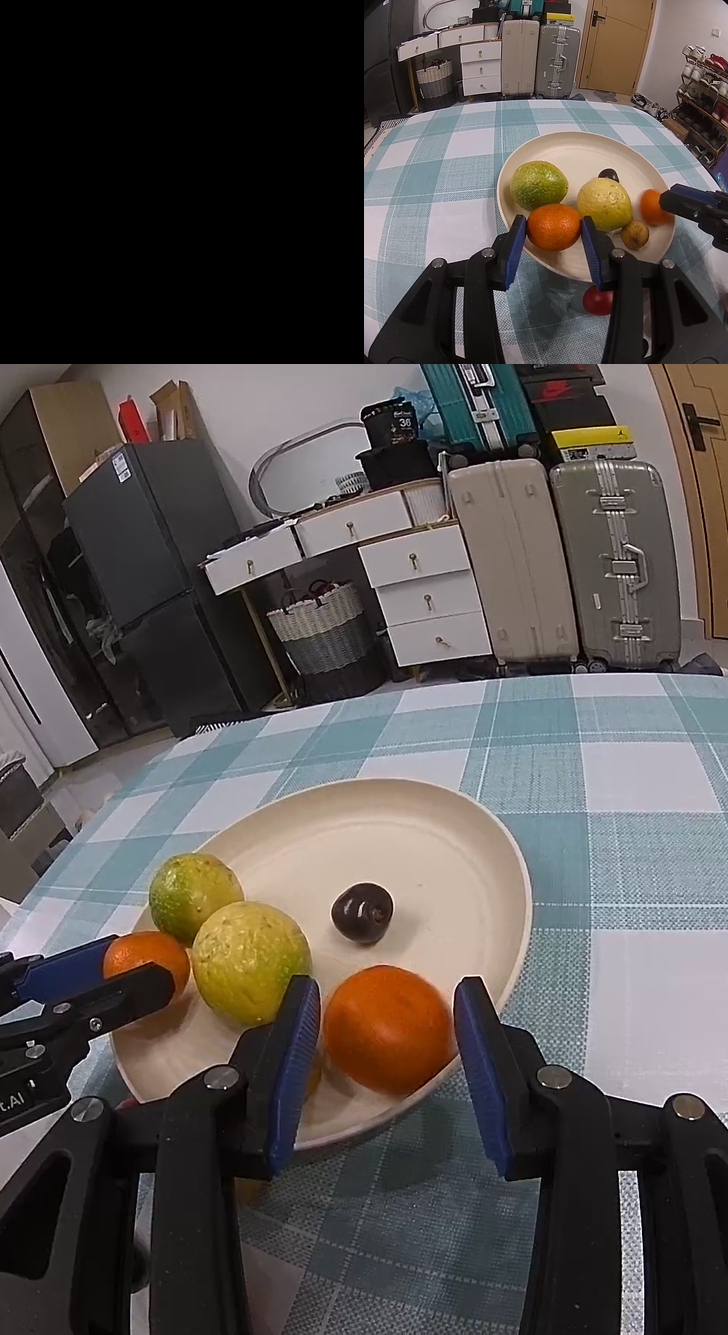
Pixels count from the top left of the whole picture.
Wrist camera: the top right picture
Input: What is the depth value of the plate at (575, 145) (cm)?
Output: Close to 28.0 cm.
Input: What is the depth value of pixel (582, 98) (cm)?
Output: Close to 199.7 cm.
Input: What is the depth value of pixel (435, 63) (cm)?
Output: Close to 120.7 cm.
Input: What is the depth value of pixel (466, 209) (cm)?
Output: Close to 19.8 cm.
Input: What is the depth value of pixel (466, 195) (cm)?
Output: Close to 21.2 cm.
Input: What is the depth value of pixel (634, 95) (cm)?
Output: Close to 221.3 cm.
